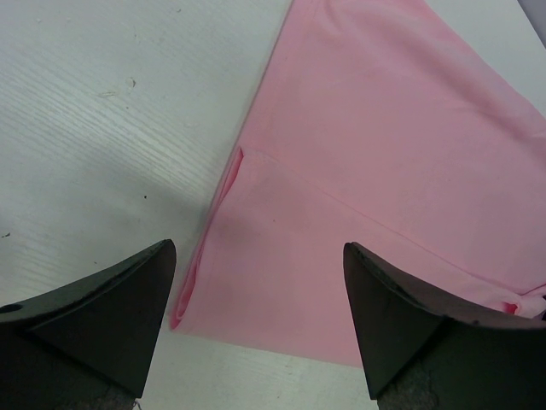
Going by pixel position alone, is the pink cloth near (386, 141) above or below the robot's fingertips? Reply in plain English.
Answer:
The pink cloth near (386, 141) appears above the robot's fingertips in the photo.
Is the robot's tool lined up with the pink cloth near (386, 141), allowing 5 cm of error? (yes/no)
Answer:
no
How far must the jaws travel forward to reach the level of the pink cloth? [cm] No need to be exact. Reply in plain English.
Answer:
The pink cloth is 15 cm ahead.
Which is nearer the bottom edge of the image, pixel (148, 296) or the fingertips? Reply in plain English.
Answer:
Pixel (148, 296) is nearer the bottom of the image than the fingertips.
